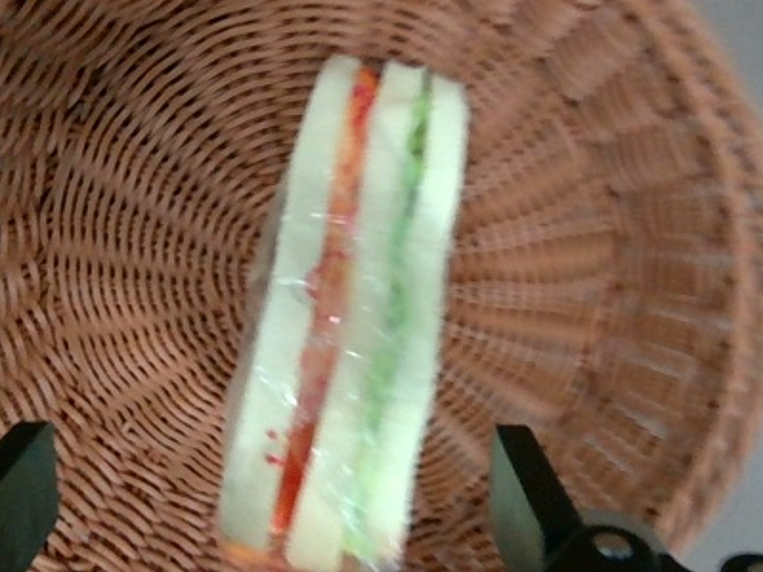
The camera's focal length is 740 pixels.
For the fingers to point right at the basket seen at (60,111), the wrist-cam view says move up.
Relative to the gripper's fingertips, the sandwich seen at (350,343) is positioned 17 millimetres to the right, 8 millimetres up and 36 millimetres forward.
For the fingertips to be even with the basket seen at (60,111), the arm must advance 118 millimetres.
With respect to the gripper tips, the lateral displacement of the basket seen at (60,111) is 87 millimetres to the left.
